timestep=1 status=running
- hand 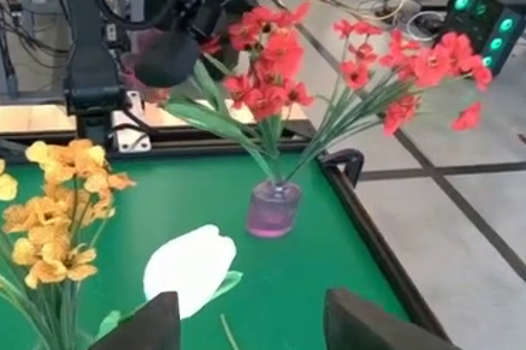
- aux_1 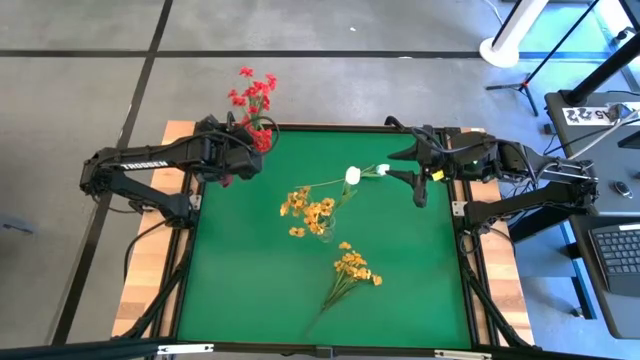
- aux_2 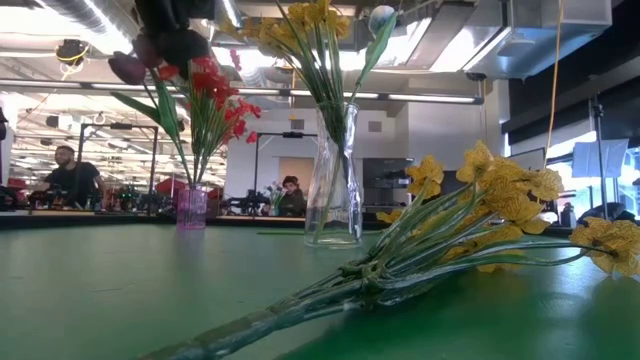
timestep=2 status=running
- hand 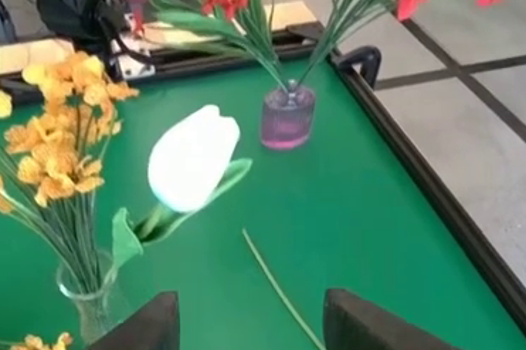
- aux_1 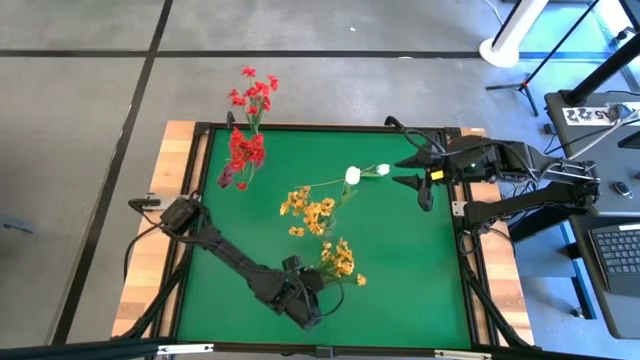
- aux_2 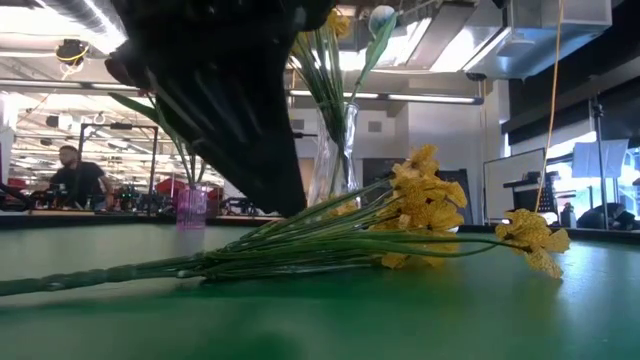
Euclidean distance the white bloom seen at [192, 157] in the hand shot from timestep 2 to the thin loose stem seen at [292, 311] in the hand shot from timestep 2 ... 13 in
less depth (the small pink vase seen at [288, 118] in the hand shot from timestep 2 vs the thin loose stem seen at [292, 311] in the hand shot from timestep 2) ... the thin loose stem
